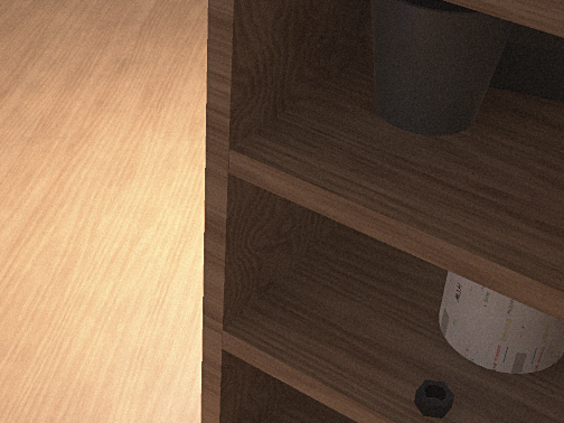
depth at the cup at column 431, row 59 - 0.493 meters.
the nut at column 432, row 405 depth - 0.530 meters.
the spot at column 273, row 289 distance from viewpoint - 0.618 meters.
